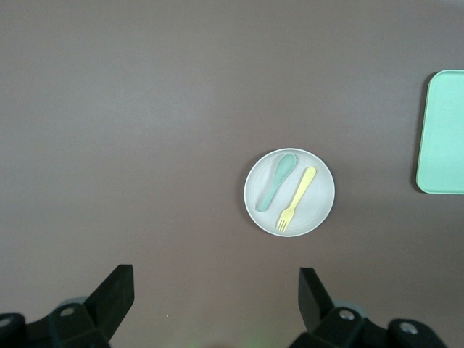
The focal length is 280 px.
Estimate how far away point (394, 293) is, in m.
0.670
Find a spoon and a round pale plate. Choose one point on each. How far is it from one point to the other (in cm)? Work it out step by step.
Spoon: pixel (287, 163), depth ≈ 61.7 cm
Round pale plate: pixel (313, 209), depth ≈ 64.1 cm
Gap in the image plane ≈ 12.3 cm
Depth gap = 64.1 − 61.7 = 2.4 cm
Total distance = √(gap in the image plane² + depth gap²) = √(12.3² + 2.4²) = 12.5 cm
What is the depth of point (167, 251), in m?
0.666
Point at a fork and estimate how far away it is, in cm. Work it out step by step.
Location: (287, 214)
Opposite edges: (279, 230), (312, 167)
Size in pixels = √((312 − 279)² + (230 − 167)²) = 71 px
Actual size ≈ 16.1 cm
Distance from the camera = focal length × actual size / size in pixels = 280 × 16.1 / 71 = 63.5 cm
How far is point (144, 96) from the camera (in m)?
0.616
